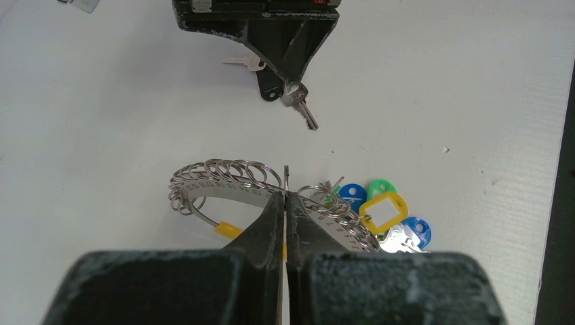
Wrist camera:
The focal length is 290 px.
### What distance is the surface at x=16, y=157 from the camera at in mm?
Roughly 329 millimetres.

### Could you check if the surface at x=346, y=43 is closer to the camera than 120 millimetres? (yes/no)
No

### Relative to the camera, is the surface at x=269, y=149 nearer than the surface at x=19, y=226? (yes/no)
Yes

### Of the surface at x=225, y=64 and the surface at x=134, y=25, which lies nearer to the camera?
The surface at x=225, y=64 is nearer.

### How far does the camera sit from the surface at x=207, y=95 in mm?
Around 293 millimetres.

